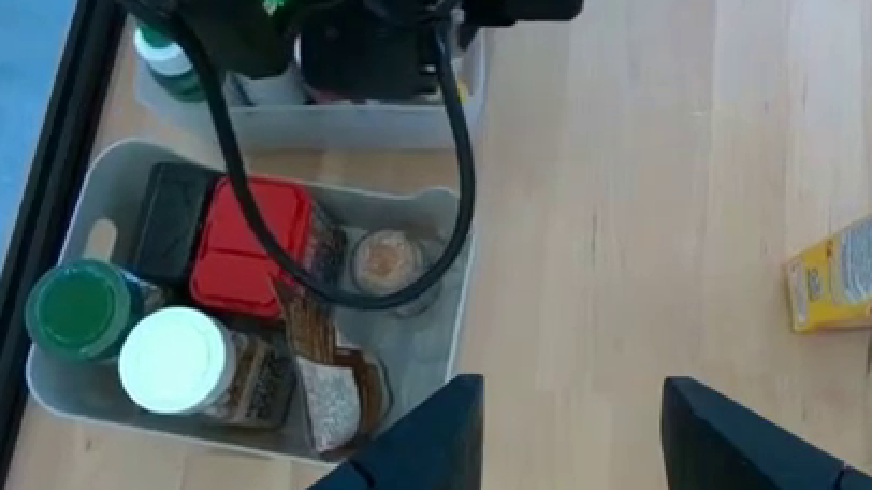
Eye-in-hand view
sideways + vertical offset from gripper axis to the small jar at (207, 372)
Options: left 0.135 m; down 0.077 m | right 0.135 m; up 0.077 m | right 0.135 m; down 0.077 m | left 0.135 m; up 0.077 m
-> left 0.135 m; down 0.077 m
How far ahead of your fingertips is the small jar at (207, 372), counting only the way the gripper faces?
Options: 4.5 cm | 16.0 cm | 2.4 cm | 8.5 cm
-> 16.0 cm
